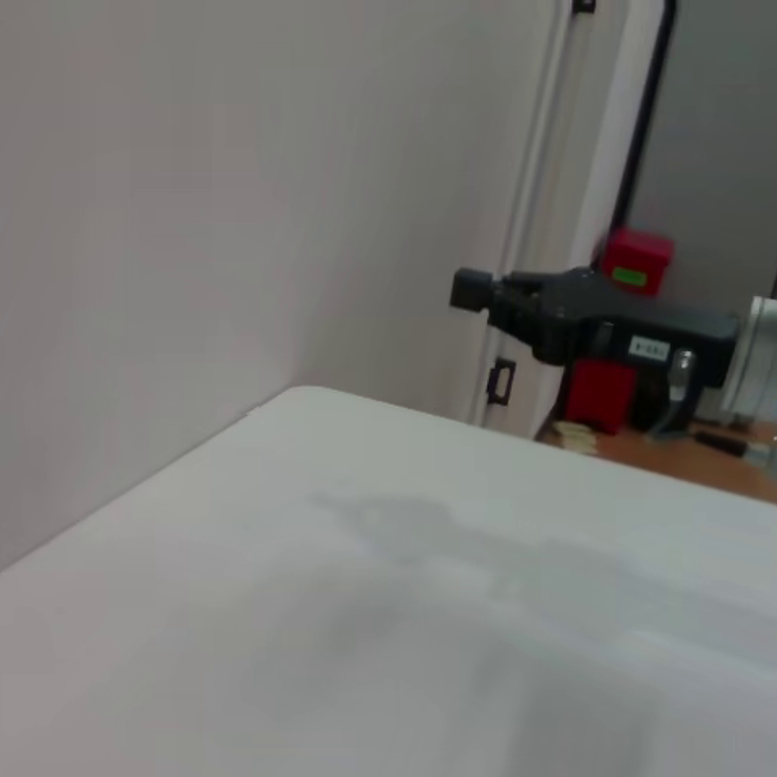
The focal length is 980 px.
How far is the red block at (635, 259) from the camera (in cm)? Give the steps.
Actual span ≈ 17.8 cm
Edge pixels: (604, 248), (665, 271)
Span in the image = √((665 − 604)² + (271 − 248)²) = 65 px
Depth = focal length × actual span ÷ span in the image = 980 × 17.8 ÷ 65 = 268.4 cm
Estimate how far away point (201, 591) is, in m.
0.502
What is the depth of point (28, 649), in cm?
43.8
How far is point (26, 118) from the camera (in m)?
0.427
